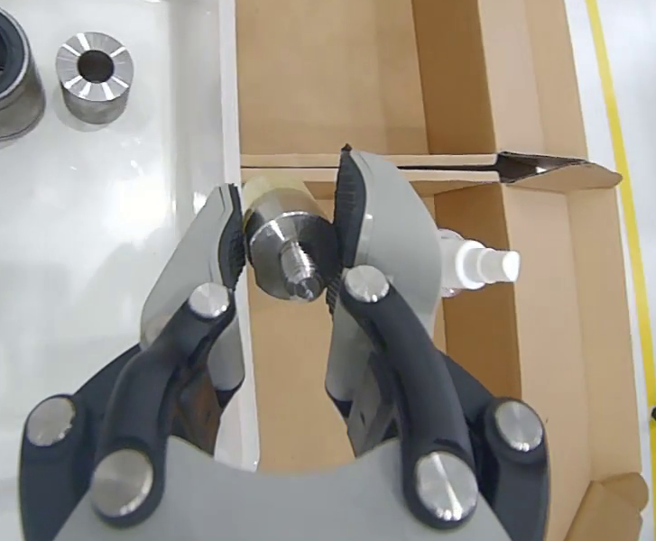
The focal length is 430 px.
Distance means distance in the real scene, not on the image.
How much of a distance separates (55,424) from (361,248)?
0.220ft

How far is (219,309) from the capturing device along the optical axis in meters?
0.087

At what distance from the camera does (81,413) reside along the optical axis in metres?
0.076

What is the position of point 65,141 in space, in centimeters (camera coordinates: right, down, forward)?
(-16.2, -7.7, 24.4)

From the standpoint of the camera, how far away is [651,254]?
1.827 meters

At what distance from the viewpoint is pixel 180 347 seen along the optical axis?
81mm

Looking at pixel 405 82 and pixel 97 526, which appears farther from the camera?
pixel 405 82

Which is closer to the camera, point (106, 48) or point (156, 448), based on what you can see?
point (156, 448)

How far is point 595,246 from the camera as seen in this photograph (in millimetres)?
490

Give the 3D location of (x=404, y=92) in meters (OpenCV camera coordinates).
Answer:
(0.065, -0.152, 0.356)

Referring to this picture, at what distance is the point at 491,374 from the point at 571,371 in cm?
14.8

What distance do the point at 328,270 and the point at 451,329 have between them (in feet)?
0.953

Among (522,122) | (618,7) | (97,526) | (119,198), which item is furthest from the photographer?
(618,7)

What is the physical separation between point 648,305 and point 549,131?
1.719 m

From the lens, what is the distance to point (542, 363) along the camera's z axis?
1.238 ft

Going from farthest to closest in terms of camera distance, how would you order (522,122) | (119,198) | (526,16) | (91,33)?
1. (526,16)
2. (522,122)
3. (119,198)
4. (91,33)

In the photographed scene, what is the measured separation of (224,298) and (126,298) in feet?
0.687

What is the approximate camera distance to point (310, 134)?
317 mm

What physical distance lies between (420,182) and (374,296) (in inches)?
8.90

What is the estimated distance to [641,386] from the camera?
1785mm

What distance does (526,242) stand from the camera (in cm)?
35.5

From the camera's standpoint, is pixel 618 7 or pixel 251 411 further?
pixel 618 7

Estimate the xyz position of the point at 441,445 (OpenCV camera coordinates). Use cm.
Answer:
(1.6, 2.5, 6.8)
